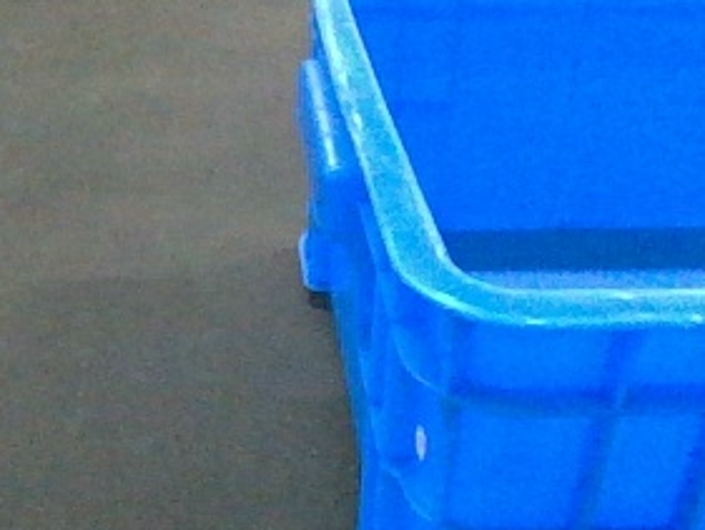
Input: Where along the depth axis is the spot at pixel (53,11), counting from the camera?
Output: 39.3in
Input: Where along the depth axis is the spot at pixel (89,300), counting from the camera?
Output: 21.1in
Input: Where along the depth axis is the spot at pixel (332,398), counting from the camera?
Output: 18.8in
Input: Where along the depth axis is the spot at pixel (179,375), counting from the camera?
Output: 19.0in
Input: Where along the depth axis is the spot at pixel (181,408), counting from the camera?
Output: 18.1in
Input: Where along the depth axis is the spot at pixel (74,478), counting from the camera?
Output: 16.4in
